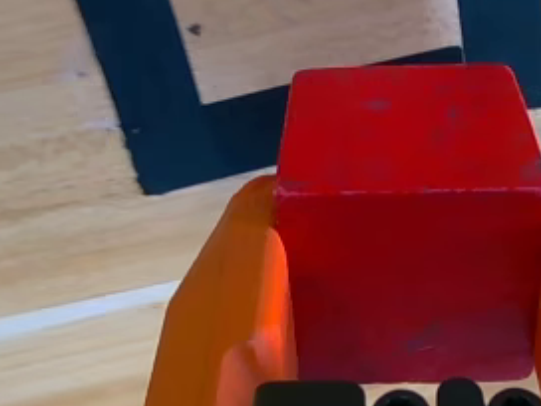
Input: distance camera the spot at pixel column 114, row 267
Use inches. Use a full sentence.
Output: From the lens, the spot at pixel column 114, row 267 is about 8.1 inches away.
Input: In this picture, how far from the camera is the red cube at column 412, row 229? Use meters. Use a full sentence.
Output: Seen from the camera, the red cube at column 412, row 229 lies at a depth of 0.110 meters.
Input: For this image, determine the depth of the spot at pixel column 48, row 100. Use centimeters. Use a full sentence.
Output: Along the camera's viewing axis, the spot at pixel column 48, row 100 is 18.2 centimeters out.
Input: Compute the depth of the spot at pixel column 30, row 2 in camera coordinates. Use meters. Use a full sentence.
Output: From the lens, the spot at pixel column 30, row 2 is about 0.170 meters away.
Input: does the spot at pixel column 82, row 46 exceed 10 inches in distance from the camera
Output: no
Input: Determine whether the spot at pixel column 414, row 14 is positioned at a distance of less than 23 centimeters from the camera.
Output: yes
